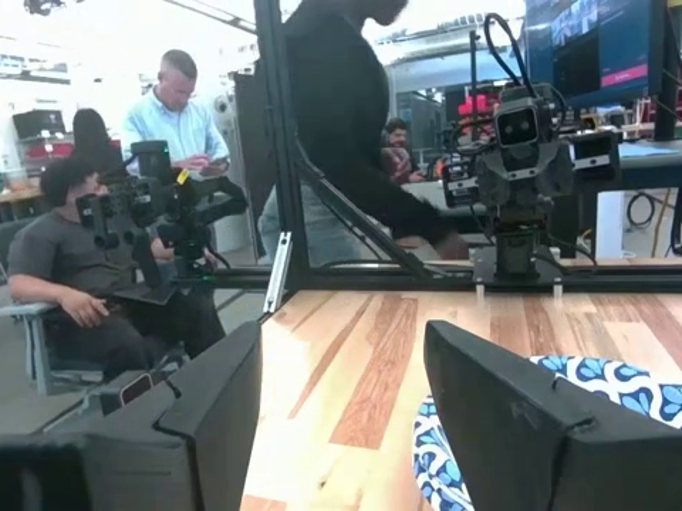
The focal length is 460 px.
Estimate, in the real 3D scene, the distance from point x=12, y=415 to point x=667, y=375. About 244 centimeters.
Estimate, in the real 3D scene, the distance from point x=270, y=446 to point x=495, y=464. About 37 centimeters.
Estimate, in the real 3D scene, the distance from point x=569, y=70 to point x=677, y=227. About 58 centimeters.
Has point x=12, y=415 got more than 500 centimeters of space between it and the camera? No
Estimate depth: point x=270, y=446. About 41 centimeters.
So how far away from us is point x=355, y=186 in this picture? It's 86 centimeters away.
